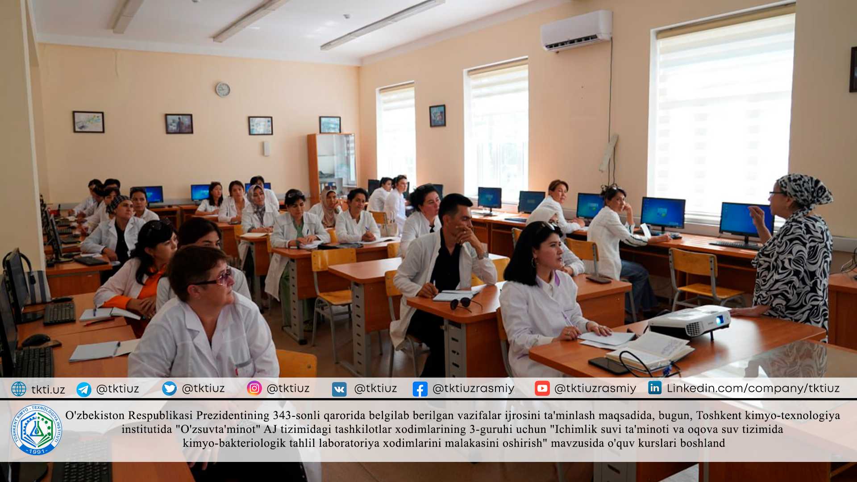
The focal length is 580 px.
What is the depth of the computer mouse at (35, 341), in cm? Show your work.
Endpoints: (20, 343), (50, 340)
Physical span ≈ 13.8 cm
Span in the image = √((50 - 20)² + (343 - 340)²) = 30 px
Depth = focal length × physical span / span in the image = 580 × 13.8 / 30 = 266.8 cm
